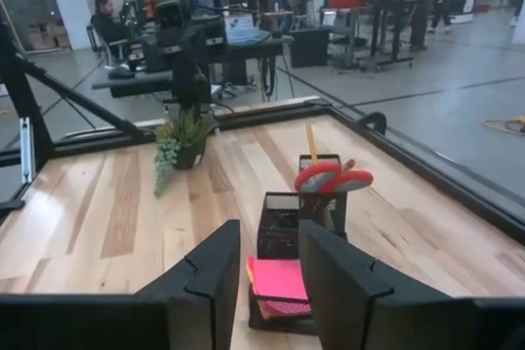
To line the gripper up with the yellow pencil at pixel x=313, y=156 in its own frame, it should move 8.8 centimeters to the right and 6.9 centimeters down.
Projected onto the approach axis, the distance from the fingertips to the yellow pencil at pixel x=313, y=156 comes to 32.0 centimeters.
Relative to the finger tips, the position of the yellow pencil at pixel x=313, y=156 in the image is higher.
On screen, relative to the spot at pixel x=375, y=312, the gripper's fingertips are higher.
